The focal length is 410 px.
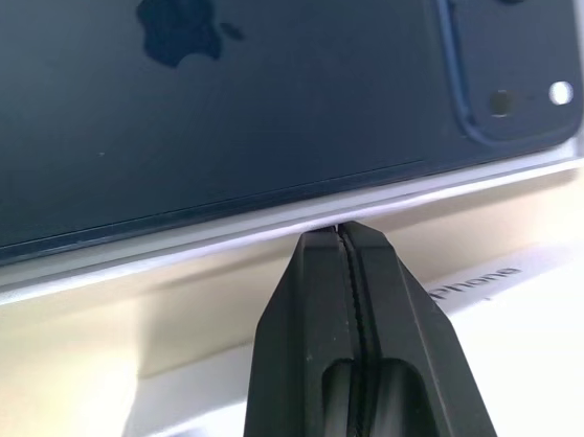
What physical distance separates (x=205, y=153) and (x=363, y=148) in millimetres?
37

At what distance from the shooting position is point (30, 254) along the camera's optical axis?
8.5 cm

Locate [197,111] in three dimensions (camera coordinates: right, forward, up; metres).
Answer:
(-0.020, 0.086, 0.023)

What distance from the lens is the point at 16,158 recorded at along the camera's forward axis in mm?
79

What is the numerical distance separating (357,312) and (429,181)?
57mm

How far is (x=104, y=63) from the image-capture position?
0.08 meters

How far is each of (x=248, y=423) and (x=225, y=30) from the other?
7.5 cm

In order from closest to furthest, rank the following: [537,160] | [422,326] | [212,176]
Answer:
1. [422,326]
2. [212,176]
3. [537,160]

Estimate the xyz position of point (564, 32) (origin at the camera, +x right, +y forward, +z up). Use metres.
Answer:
(0.081, 0.118, 0.055)

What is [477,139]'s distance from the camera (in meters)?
0.11

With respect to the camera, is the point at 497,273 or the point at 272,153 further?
the point at 497,273

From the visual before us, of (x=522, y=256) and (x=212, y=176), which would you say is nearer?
(x=212, y=176)

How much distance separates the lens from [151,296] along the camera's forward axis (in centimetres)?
10.9

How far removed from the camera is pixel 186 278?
10.8 cm

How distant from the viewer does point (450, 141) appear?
0.357 feet

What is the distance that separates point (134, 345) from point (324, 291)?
0.07 meters

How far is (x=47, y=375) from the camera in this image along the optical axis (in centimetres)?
10.8

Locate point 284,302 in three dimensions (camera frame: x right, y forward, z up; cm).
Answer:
(-0.1, 6.9, -1.4)

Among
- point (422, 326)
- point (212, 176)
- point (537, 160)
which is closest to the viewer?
point (422, 326)

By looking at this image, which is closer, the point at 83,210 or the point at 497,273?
the point at 83,210

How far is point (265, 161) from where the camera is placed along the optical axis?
91 mm

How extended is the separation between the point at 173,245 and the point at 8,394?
6.0 cm

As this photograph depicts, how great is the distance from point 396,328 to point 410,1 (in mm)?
83
